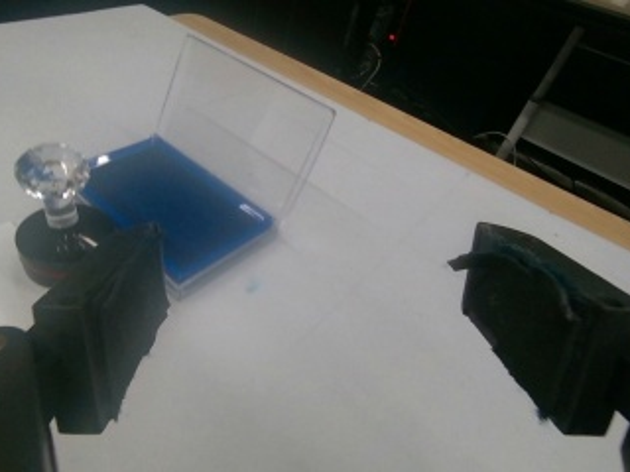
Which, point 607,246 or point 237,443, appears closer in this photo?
point 237,443

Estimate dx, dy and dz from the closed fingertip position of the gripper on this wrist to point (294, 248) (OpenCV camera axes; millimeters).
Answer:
(-15, 3, 188)

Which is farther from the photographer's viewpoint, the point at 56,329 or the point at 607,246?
the point at 607,246

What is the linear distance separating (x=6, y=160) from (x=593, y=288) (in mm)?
363

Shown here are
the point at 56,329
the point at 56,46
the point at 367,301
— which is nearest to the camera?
the point at 56,329

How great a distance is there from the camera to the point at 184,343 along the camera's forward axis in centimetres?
22.8

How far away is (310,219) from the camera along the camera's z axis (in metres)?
0.328

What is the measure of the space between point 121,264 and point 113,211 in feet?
0.712

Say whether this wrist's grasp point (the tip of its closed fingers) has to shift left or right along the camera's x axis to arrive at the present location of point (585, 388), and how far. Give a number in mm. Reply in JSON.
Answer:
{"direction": "right", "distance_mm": 44}

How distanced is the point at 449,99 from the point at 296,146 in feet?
5.782

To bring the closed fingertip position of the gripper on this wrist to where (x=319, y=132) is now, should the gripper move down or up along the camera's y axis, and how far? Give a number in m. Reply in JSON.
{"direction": "up", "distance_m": 0.073}

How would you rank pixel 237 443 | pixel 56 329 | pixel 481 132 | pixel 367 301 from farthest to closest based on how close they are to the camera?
pixel 481 132, pixel 367 301, pixel 237 443, pixel 56 329

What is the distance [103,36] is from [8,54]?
0.369 feet

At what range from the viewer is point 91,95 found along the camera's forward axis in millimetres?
393

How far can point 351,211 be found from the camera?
13.69 inches

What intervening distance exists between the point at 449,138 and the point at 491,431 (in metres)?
0.372

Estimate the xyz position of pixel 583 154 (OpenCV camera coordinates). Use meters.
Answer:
(0.936, -0.286, 1.568)

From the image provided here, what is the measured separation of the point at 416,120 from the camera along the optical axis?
0.543 metres

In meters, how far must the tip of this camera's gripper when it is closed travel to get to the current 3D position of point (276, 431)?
0.129

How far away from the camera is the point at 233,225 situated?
0.282m

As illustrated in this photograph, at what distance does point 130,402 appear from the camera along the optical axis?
0.651 ft

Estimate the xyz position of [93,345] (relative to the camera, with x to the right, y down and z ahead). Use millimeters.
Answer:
(-34, 17, 64)

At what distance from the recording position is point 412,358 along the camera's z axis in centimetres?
25.5

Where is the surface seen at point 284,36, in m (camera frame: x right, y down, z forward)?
(-0.109, -0.699, 1.487)

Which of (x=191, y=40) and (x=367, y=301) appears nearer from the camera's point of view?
(x=367, y=301)

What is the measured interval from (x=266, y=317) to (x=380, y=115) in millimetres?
358

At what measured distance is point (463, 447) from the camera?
223 millimetres
